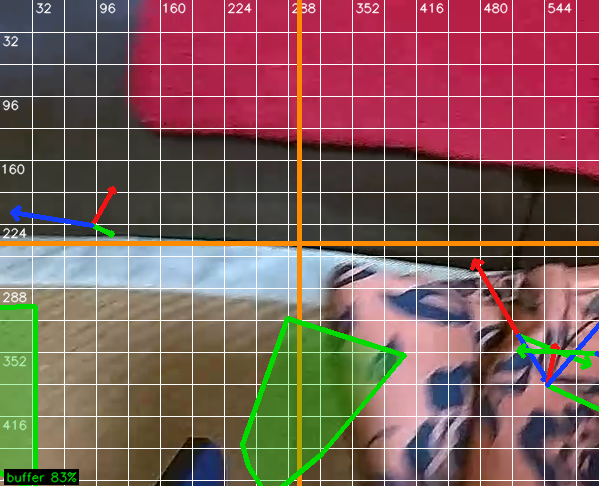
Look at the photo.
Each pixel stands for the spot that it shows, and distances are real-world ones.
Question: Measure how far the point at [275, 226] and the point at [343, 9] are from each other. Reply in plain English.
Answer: Estimated: 11.2 cm.

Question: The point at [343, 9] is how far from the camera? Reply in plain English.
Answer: 24.5 cm, roughly.

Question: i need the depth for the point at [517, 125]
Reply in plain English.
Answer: 24.2 cm or so.

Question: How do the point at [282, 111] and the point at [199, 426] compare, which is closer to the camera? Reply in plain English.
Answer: That would be the point at [199, 426].

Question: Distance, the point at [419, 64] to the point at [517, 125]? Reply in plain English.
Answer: It's about 5.6 cm.

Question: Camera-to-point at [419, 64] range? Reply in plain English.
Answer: I'd estimate 24.3 cm.

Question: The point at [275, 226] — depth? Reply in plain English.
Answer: 26.8 cm.

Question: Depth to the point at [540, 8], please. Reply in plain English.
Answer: The point at [540, 8] sits about 23.3 cm away.

